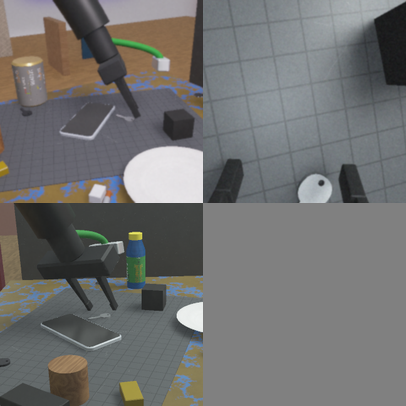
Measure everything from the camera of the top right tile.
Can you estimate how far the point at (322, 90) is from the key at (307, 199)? 6.5 cm
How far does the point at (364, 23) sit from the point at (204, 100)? 10.4 cm
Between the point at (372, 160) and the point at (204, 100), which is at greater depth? the point at (372, 160)
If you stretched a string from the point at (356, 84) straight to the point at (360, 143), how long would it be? 3.7 cm
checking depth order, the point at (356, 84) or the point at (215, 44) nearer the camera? the point at (215, 44)
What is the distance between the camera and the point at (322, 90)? 10.6 cm
